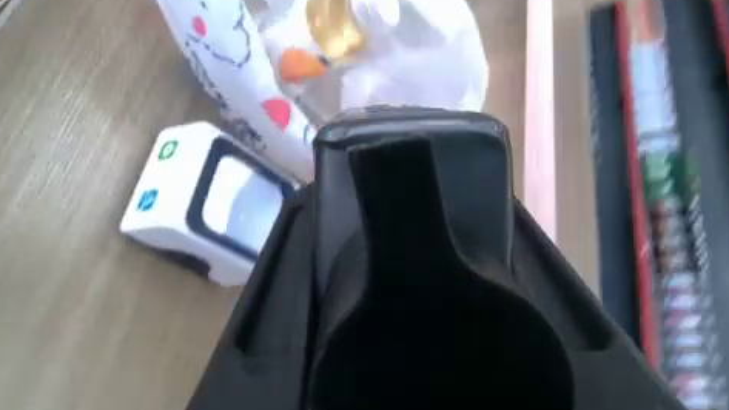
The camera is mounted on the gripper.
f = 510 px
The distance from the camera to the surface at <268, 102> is 0.387 m.
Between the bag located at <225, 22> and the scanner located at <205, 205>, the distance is 0.130 m.
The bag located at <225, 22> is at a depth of 0.357 m.
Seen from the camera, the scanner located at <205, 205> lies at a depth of 0.360 m.
